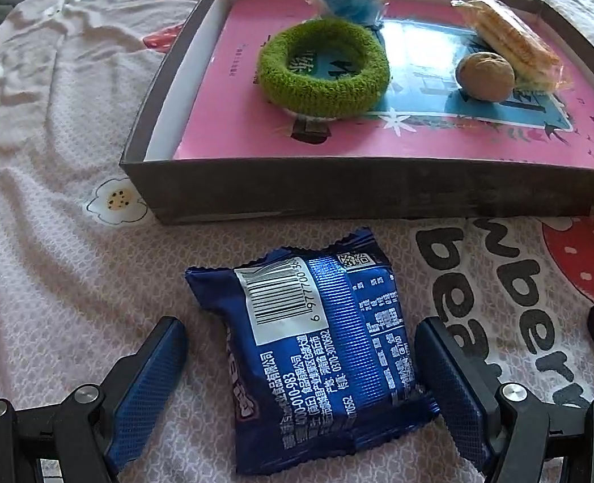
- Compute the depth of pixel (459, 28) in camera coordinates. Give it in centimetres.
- 21.6 centimetres
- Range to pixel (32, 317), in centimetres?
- 11.1 centimetres
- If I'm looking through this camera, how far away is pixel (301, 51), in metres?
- 0.186 metres
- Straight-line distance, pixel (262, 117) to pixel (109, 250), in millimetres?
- 96 millimetres
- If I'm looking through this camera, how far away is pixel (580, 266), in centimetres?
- 11.9 centimetres
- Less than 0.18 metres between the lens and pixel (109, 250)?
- yes
